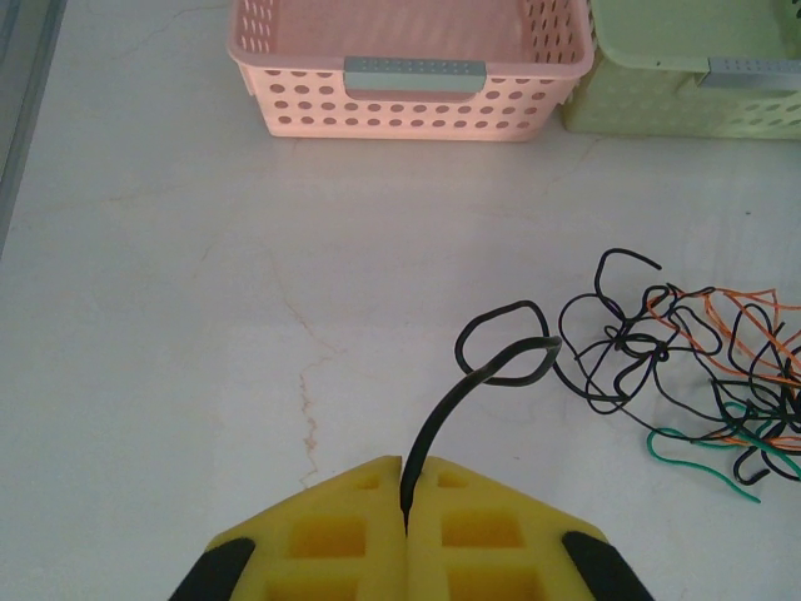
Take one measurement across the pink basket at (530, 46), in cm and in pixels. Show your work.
True size ~ 19.7 cm
Opposite edges: (240, 70), (587, 70)
Apparent size = 587 - 240 = 347 px
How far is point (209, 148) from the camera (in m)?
0.342
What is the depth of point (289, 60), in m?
0.268
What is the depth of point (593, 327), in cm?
31.8
